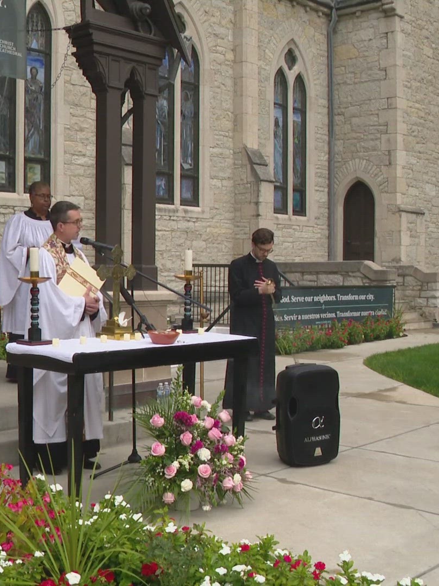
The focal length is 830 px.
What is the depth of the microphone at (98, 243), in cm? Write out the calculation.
Opposite edges: (79, 238), (113, 249)
Actual size across the line of sight ≈ 24.7 cm
Size in pixels = √((113 - 79)² + (249 - 238)²) = 36 px
Depth = focal length × actual size / size in pixels = 830 × 24.7 / 36 = 569.5 cm
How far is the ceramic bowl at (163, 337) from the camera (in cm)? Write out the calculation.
Opposite edges: (148, 334), (180, 333)
Actual size across the line of sight ≈ 20.8 cm
Size in pixels = √((180 - 148)² + (334 - 333)²) = 32 px
Depth = focal length × actual size / size in pixels = 830 × 20.8 / 32 = 539.5 cm
